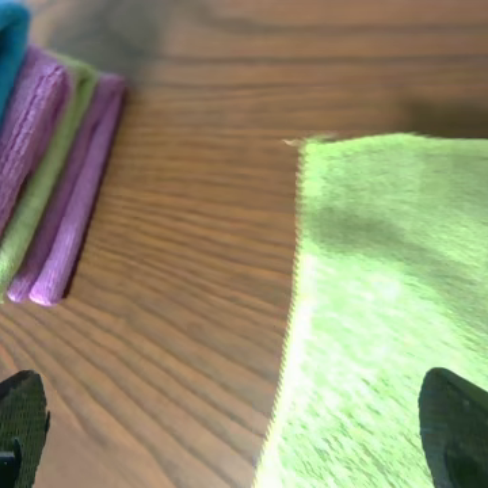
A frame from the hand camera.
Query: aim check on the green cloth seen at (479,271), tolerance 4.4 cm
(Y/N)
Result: N.
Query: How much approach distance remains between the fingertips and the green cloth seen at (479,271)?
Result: Roughly 44 mm.
